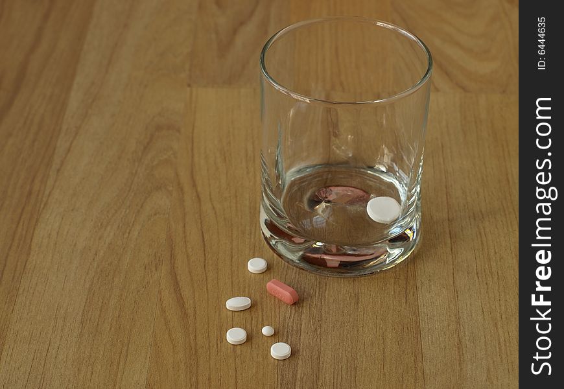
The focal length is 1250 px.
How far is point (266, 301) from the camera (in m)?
0.588
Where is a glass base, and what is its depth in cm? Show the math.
Location: (340, 253)
Endpoints: (267, 243), (411, 252)
Size in pixels = √((411 - 267)² + (252 - 243)²) = 144 px
Physical size ≈ 6.9 cm
Depth = focal length × physical size / size in pixels = 1250 × 6.9 / 144 = 59.9 cm
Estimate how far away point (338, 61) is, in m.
0.715
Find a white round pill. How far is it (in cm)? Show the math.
Location: (383, 209)
Endpoints: (366, 209), (400, 211)
Size in pixels = √((400 - 366)² + (211 - 209)²) = 34 px
Physical size ≈ 1.7 cm
Depth = focal length × physical size / size in pixels = 1250 × 1.7 / 34 = 62.5 cm
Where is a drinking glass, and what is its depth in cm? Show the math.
Location: (343, 143)
Endpoints: (338, 275), (347, 17)
Size in pixels = √((347 - 338)² + (275 - 17)²) = 258 px
Physical size ≈ 12.7 cm
Depth = focal length × physical size / size in pixels = 1250 × 12.7 / 258 = 61.5 cm
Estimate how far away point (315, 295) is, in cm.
59.1
